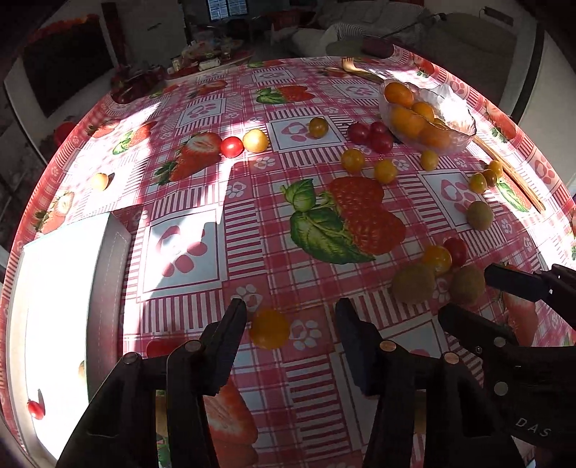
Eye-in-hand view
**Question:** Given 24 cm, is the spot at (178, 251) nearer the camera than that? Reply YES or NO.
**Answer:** YES.

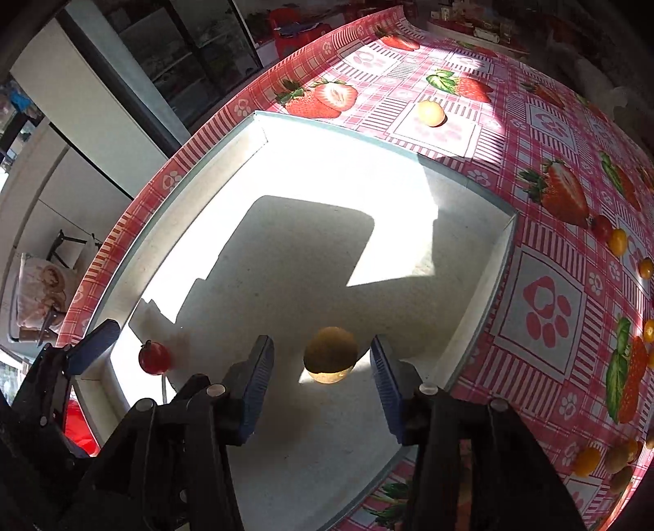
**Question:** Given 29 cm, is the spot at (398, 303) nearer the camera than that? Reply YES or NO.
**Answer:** YES.

